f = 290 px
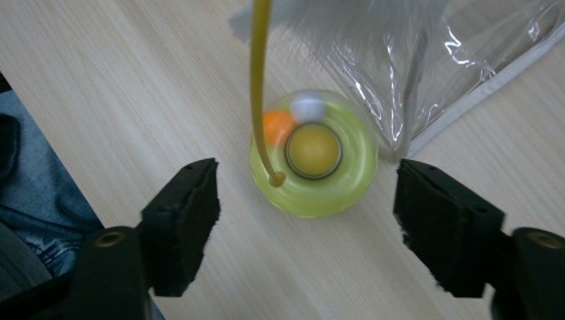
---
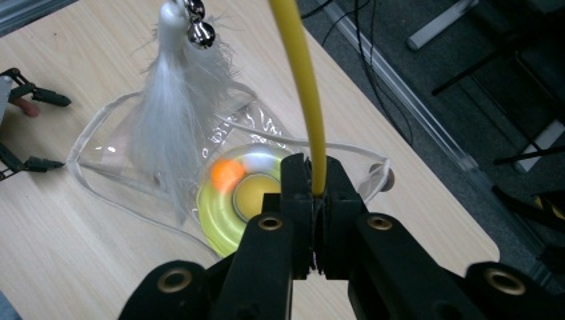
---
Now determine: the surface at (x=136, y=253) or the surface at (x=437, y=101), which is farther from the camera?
The surface at (x=437, y=101)
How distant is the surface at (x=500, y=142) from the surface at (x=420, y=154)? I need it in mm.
439mm
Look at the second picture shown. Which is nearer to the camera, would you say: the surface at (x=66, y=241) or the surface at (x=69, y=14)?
The surface at (x=66, y=241)
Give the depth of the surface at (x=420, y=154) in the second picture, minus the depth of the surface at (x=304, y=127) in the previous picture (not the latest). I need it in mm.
1099mm
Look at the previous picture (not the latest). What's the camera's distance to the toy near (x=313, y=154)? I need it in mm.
180mm
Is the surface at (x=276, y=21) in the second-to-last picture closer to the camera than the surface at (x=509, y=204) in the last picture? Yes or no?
Yes
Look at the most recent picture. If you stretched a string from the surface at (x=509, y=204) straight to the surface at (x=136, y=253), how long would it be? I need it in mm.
1486mm
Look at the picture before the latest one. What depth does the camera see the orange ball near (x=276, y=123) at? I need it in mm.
189mm
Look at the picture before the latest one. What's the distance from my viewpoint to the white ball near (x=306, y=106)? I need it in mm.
189mm
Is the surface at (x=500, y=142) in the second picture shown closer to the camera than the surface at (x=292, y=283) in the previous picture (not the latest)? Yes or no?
No
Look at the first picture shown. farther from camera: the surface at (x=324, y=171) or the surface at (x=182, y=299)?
The surface at (x=182, y=299)
